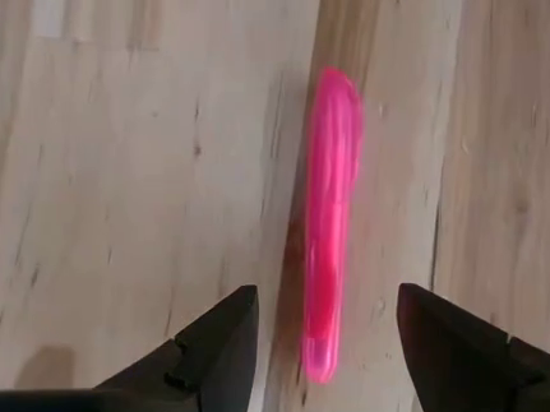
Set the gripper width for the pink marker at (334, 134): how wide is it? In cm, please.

1.2 cm

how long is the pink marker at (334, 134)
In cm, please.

9.1 cm

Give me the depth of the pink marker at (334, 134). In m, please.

0.120 m

